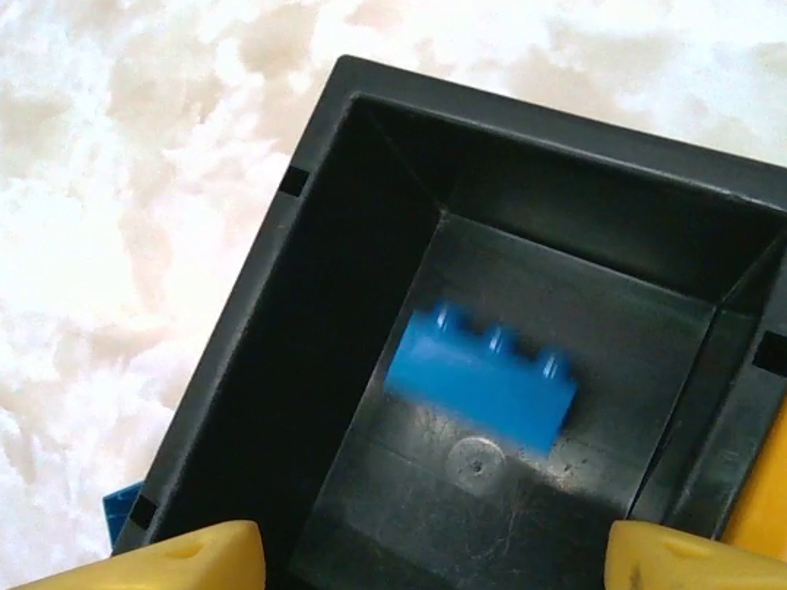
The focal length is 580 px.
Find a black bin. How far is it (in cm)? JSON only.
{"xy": [346, 110], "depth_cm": 14.1}
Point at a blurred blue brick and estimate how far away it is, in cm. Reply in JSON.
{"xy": [484, 376], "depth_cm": 17.2}
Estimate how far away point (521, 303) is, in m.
0.196
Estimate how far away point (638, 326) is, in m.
0.183
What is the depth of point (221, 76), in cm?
25.7
